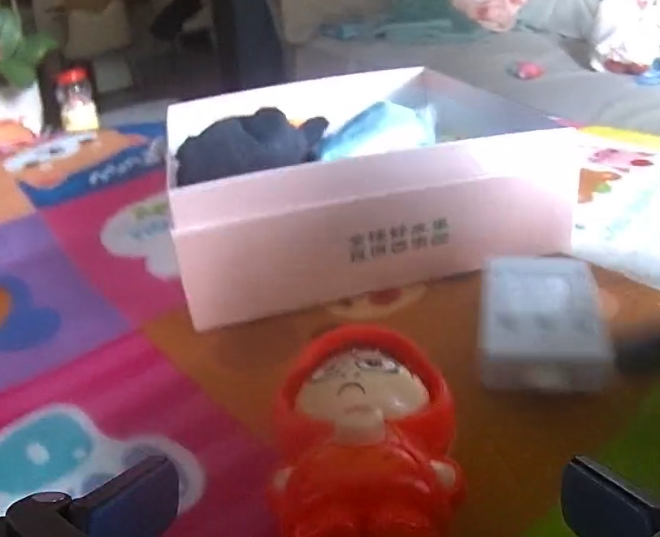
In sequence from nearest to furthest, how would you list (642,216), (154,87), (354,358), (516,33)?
(354,358) → (642,216) → (516,33) → (154,87)

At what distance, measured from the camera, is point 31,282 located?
33.2cm

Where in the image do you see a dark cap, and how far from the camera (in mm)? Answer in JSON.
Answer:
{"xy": [241, 142], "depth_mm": 314}

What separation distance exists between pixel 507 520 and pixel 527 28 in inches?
72.16

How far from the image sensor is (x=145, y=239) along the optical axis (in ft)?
1.228

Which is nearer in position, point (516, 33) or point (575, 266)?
point (575, 266)

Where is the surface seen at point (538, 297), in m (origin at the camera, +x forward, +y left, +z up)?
(0.237, -0.085, -0.011)

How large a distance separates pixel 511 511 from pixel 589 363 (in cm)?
6.6

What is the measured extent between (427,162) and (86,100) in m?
1.171

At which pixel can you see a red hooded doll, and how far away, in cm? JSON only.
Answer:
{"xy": [364, 467], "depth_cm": 12.8}

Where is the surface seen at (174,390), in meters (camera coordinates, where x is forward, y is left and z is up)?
(0.236, 0.063, -0.048)

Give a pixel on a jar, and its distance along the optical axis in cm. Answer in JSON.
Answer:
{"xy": [76, 100], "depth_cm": 121.6}

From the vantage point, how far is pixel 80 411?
22.9 cm

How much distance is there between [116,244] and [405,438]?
286 mm

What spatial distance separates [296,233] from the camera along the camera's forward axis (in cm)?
25.3

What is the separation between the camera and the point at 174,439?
210 mm

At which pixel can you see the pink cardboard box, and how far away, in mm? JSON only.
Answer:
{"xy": [372, 231], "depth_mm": 267}

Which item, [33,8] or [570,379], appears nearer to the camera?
[570,379]

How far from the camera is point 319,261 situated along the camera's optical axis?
26.3cm

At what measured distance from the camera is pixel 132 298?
30.8 centimetres

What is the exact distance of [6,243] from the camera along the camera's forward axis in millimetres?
372

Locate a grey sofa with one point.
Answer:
(649, 125)

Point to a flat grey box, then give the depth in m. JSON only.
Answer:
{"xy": [543, 328], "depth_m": 0.219}
